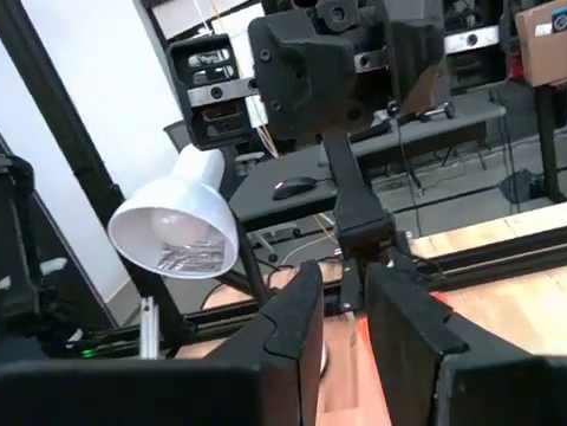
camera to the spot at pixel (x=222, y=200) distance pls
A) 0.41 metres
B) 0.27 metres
A
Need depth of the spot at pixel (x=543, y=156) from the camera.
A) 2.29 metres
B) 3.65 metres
A
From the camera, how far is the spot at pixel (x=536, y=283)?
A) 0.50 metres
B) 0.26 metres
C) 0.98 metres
A
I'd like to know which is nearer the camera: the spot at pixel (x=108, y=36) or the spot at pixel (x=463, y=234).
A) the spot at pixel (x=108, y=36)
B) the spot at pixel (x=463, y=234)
B
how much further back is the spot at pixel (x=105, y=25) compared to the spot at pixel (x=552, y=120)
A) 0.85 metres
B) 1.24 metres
A
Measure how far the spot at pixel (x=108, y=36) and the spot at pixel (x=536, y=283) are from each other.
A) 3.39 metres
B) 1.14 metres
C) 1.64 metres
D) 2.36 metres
A
